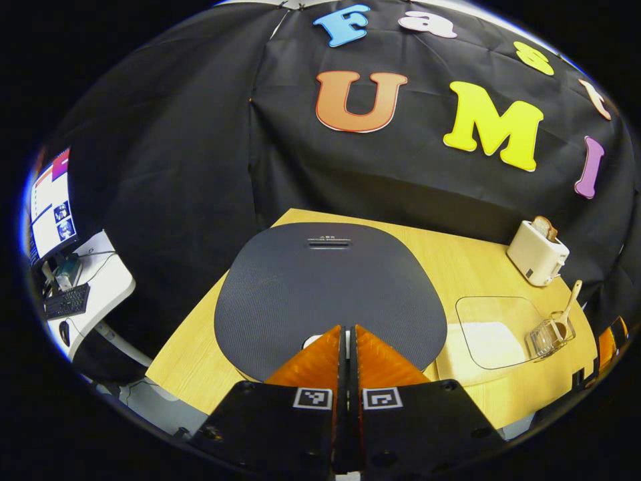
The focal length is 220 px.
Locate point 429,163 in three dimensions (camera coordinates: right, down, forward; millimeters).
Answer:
(348, -294, 594)

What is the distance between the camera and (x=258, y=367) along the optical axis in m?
0.118

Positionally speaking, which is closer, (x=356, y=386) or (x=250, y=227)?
(x=356, y=386)

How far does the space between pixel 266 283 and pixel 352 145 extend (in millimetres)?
655

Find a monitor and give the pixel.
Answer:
(52,214)

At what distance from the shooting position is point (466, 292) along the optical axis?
0.420 metres

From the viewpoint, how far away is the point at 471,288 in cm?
43.0

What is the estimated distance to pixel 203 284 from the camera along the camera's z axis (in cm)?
94.3

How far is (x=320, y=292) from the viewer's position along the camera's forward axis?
0.589 ft

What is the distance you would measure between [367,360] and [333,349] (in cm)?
2.3

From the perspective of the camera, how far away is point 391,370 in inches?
3.23

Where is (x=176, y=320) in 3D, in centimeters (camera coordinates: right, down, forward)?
(-76.4, 45.1, 84.6)

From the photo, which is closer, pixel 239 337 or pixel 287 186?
pixel 239 337

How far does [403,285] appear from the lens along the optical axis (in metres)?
0.184

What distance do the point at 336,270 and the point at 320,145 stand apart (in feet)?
2.153

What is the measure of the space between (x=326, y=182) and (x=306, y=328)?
2.349ft

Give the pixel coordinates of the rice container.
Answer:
[493,335]

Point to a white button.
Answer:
(311,341)

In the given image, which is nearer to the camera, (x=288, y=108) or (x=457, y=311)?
(x=457, y=311)

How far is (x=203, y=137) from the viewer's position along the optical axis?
649mm

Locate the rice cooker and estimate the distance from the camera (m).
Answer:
[326, 280], 0.191 m
